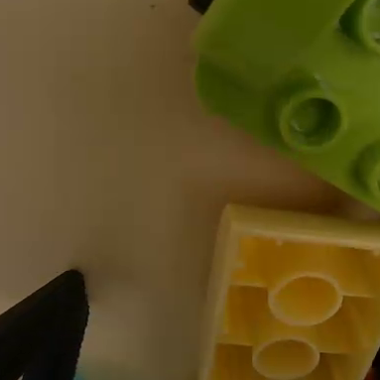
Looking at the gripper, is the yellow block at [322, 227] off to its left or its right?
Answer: Right, judging by the image.
